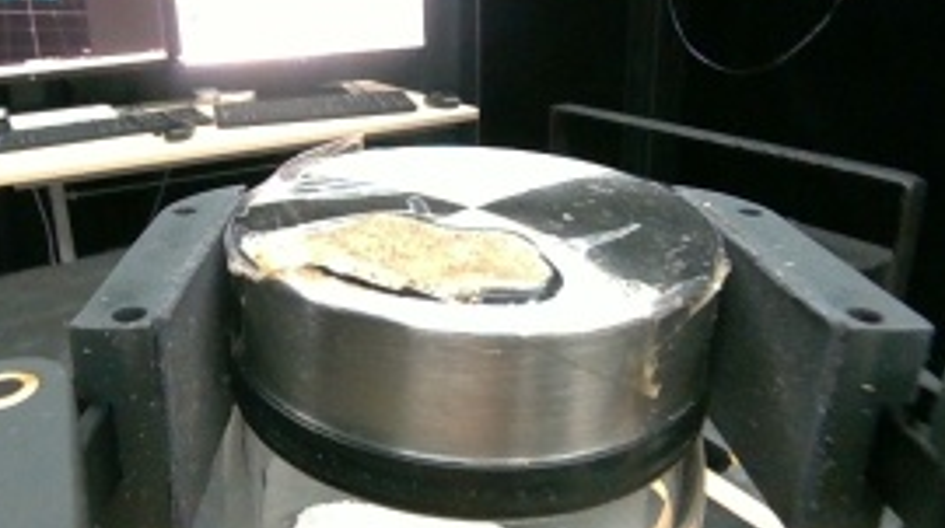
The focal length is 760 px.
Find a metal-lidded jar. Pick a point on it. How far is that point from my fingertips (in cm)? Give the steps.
Where the fingertips would meet: pixel (446, 250), depth ≈ 11.4 cm
Metal-lidded jar: pixel (477, 281), depth ≈ 7.4 cm
Ahead = object depth − fingertip depth = 7.4 − 11.4 = -4.0 cm
Right of the fingertips ≈ 0.0 cm
Down from the fingertips ≈ 0.0 cm
Total distance = √(ahead² + right² + down²) = √((-4.0)² + 0.0² + 0.0²) = 4.0 cm
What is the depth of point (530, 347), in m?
0.067
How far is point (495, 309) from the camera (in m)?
0.070
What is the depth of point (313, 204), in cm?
8.9
